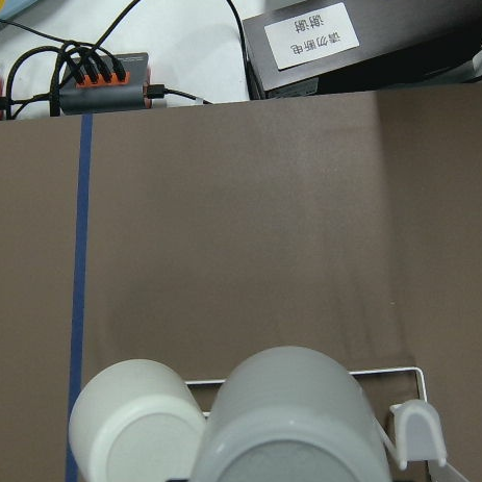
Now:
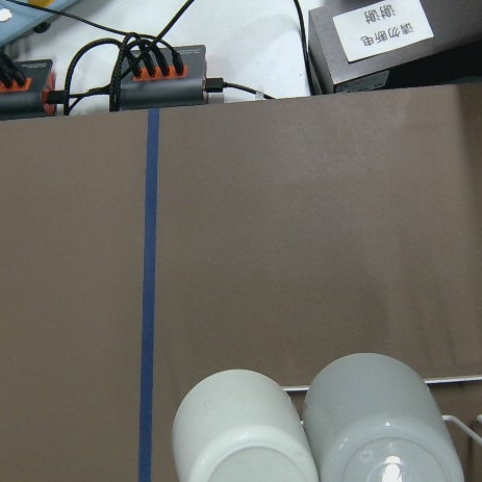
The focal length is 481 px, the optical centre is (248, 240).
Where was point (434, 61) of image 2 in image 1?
[361, 69]
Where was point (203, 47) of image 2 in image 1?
[146, 55]
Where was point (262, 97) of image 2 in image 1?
[201, 103]
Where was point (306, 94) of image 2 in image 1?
[244, 99]
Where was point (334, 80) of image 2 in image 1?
[265, 87]
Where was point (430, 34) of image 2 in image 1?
[356, 43]
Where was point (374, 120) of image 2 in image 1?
[297, 125]
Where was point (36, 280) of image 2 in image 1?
out of view
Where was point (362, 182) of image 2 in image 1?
[286, 184]
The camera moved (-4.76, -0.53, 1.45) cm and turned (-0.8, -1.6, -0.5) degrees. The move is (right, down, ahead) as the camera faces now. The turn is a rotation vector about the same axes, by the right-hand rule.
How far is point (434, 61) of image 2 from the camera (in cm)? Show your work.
In image 1: (361, 69)
Lens distortion: small
Without the rotation = (361, 69) rotated by (0.8, 1.6, 0.5) degrees = (377, 61)
Disparity in x = 377 - 434 = -57 px
Pixels from centre = 377 - 248 = 129 px
Depth = (focal length * move right - pixels from centre * move ahead) / disparity = (481 * (-4.76) - 129 * 1.45) / (-57) = (-2289.56 - 187.05) / (-57) = -2476.61 / (-57) = 43.4 cm
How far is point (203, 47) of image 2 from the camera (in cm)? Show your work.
In image 1: (146, 55)
Lens distortion: small
Without the rotation = (146, 55) rotated by (0.8, 1.6, 0.5) degrees = (161, 47)
Disparity in x = 161 - 203 = -42 px
Pixels from centre = 161 - 248 = -87 px
Depth = (focal length * move right - pixels from centre * move ahead) / disparity = (481 * (-4.76) - (-87) * 1.45) / (-42) = (-2289.56 - (-126.15)) / (-42) = -2163.41 / (-42) = 51.5 cm
